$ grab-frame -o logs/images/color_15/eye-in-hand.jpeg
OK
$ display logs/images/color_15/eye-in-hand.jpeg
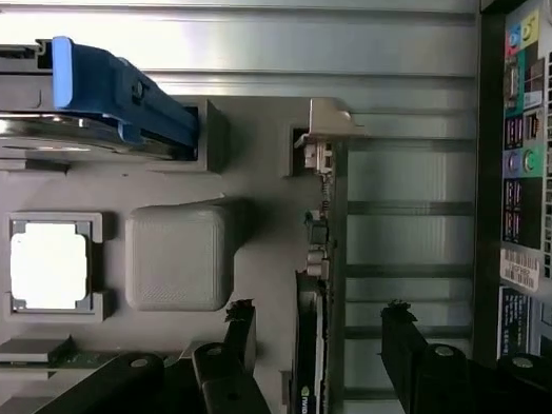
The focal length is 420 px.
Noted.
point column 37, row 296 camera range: 9.7 inches.
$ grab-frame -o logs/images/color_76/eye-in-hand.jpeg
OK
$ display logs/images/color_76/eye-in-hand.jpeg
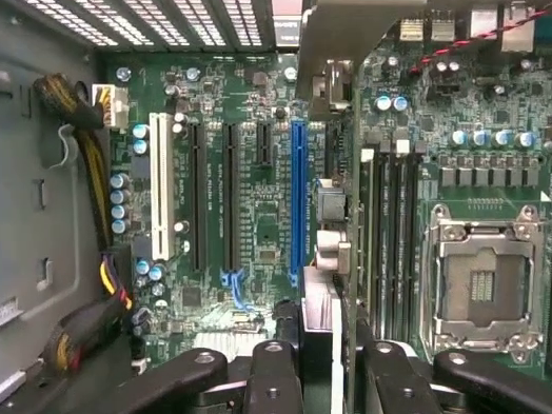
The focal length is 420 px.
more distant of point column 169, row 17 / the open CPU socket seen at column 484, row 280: The open CPU socket seen at column 484, row 280.
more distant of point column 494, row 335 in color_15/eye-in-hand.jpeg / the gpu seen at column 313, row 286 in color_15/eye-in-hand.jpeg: Point column 494, row 335 in color_15/eye-in-hand.jpeg.
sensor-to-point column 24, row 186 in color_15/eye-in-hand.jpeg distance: 10.2 inches.
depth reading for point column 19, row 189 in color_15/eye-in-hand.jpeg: 10.2 inches.
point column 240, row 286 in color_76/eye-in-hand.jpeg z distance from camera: 10.2 inches.
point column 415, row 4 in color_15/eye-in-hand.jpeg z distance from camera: 9.8 inches.
